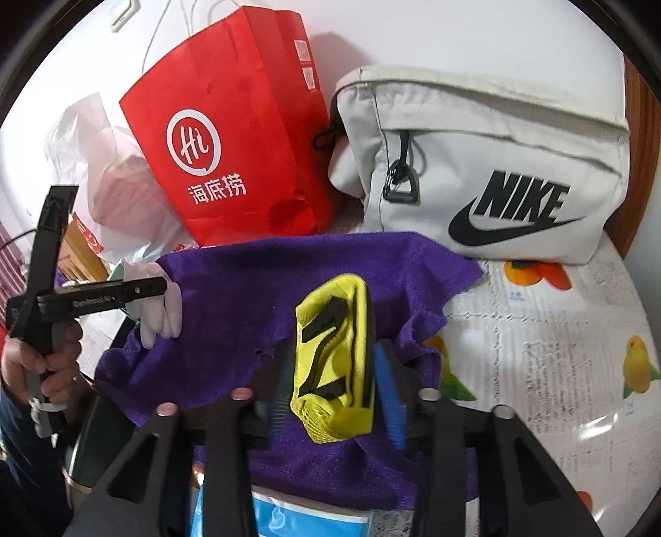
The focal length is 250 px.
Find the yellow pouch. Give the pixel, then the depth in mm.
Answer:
[333,364], 110 mm

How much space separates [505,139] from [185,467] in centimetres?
26.5

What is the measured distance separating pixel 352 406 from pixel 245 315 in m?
0.171

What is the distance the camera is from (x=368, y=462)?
4.53 inches

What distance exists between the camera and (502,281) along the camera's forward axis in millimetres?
207

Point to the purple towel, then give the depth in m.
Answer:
(248,289), 0.261 m

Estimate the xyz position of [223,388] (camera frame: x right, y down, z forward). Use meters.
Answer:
(-0.095, 0.091, 0.188)

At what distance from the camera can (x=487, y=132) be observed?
0.149 meters

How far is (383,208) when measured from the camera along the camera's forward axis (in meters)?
0.226

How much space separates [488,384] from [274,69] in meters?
0.315

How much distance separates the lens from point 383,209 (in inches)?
8.88

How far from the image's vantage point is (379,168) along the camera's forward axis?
0.706 feet

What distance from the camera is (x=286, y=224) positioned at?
0.281 metres

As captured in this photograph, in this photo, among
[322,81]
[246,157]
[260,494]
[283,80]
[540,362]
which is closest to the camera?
[260,494]

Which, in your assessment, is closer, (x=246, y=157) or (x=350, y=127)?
(x=350, y=127)

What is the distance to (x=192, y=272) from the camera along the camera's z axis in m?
0.290

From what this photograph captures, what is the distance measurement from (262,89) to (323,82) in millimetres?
129

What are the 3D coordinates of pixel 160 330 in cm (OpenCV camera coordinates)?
(-17.2, 4.8, 20.4)

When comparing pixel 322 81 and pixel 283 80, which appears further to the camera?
pixel 322 81
